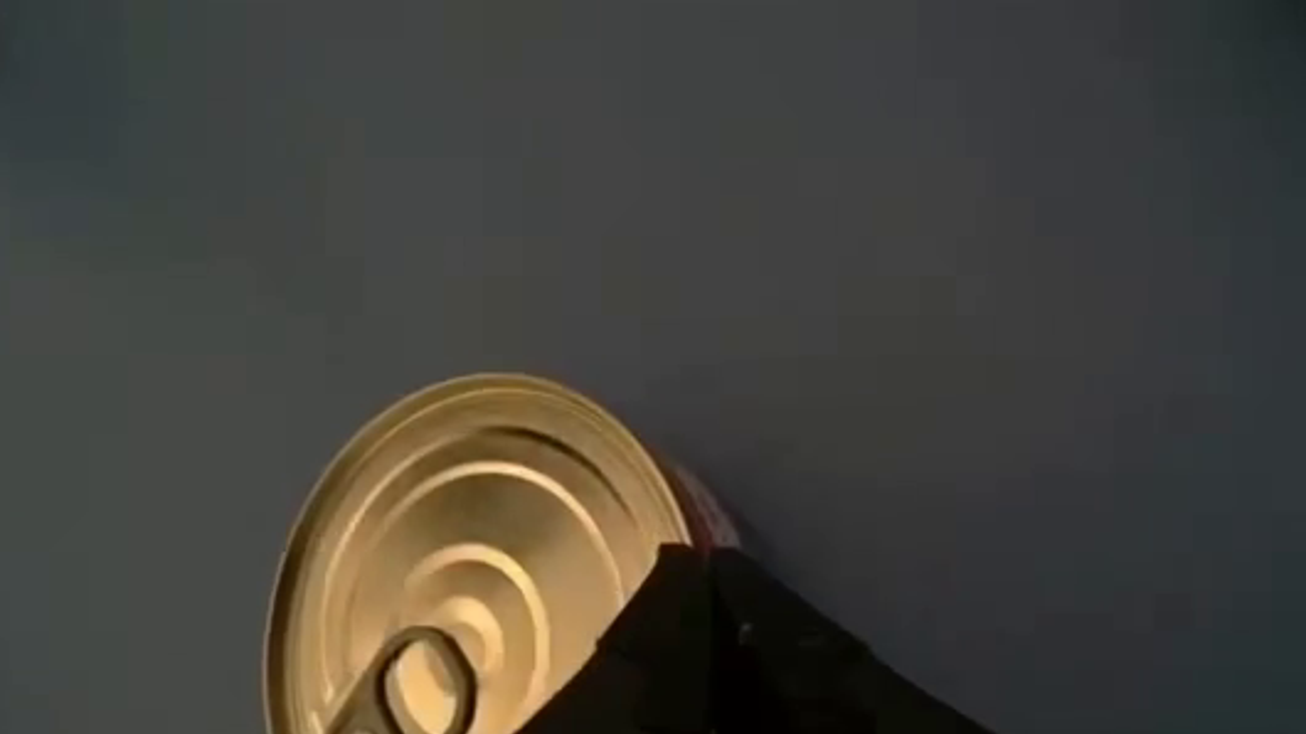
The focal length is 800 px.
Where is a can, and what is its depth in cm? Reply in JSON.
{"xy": [496, 506], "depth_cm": 11.8}
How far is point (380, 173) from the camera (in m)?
0.228
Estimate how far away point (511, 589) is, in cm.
11.4
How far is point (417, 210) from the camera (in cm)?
21.8
